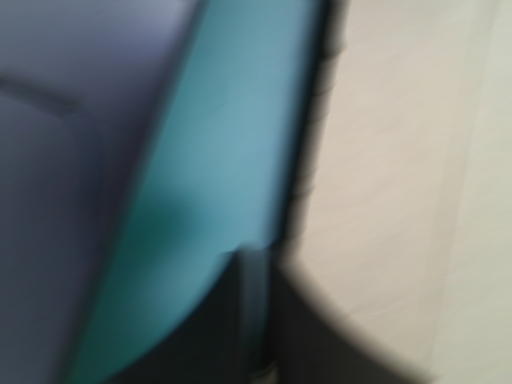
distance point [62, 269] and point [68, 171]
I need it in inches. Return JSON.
{"result_in": 1.6}
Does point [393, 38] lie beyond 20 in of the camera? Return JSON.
{"result": false}
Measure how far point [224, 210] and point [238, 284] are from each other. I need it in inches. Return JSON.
{"result_in": 3.6}
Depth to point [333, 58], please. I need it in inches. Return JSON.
{"result_in": 7.8}
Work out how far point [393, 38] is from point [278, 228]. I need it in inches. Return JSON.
{"result_in": 4.6}
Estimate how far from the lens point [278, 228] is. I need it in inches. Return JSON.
{"result_in": 7.6}
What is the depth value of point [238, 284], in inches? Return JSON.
{"result_in": 3.6}
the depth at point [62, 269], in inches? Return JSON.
{"result_in": 6.6}
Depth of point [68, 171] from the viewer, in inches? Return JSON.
{"result_in": 6.5}
